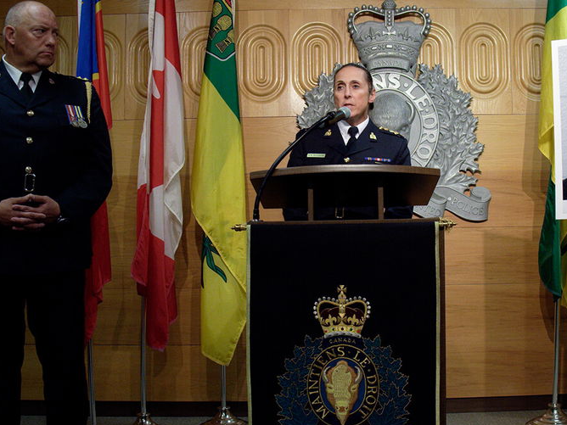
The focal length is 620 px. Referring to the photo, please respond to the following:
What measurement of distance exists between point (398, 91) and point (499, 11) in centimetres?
76

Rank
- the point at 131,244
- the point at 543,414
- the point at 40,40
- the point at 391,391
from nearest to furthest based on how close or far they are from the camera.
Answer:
1. the point at 391,391
2. the point at 40,40
3. the point at 543,414
4. the point at 131,244

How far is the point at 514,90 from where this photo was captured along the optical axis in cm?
334

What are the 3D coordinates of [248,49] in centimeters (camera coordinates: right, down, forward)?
(-18, -90, 353)

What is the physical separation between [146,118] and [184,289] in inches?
36.9

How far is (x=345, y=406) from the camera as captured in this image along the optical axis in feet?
5.91

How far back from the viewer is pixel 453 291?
10.8 ft

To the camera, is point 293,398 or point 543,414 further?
point 543,414

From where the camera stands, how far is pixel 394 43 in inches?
131

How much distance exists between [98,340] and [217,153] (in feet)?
4.16

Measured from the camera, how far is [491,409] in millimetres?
3226

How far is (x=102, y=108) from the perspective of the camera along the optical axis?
2.86m

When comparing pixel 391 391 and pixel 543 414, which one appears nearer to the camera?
pixel 391 391

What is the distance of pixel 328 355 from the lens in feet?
5.98

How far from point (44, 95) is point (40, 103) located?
1.6 inches

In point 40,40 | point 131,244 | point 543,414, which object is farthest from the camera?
point 131,244

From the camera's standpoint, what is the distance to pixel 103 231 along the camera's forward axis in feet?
9.63

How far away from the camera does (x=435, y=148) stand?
3.29 metres

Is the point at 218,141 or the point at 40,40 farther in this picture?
the point at 218,141

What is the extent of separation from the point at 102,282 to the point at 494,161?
2.09 metres

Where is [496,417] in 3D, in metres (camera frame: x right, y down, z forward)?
(1.12, 1.08, 3.10)

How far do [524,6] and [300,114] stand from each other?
141 cm

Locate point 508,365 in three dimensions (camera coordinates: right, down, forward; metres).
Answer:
(1.23, 0.84, 3.24)
